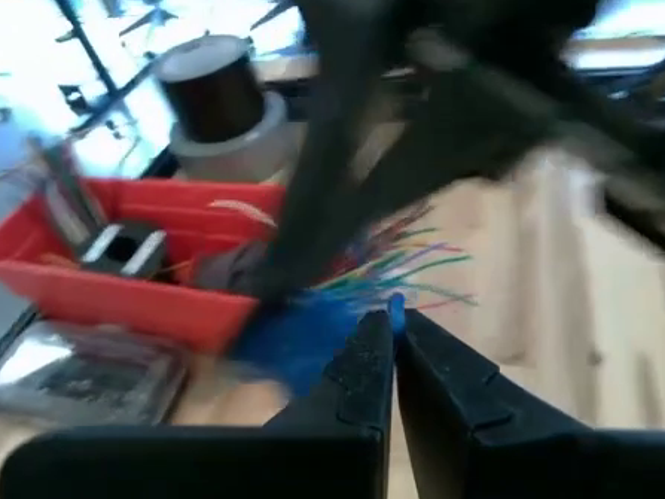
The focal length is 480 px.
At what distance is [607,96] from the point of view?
0.377 feet

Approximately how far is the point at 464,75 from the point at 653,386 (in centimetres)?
28.8

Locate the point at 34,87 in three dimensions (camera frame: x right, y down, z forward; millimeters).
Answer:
(-1943, -1059, 3134)

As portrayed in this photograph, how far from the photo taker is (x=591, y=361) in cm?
31.9

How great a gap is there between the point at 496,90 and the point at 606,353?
0.922 feet

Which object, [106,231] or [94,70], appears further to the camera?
[94,70]

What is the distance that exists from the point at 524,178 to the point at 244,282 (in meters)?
0.29

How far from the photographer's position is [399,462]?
299mm

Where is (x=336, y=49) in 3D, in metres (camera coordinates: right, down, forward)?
(0.001, -0.048, 0.115)

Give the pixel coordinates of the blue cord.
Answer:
[396, 301]

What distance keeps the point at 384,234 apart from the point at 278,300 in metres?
0.21

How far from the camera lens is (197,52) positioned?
19.78 inches

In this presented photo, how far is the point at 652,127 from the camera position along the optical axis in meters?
0.11

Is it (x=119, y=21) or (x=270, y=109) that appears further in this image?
(x=119, y=21)

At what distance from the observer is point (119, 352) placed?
1.202 ft

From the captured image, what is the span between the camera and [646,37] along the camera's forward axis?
565 mm

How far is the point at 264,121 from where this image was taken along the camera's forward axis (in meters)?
0.52

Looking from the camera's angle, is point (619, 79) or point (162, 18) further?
point (162, 18)
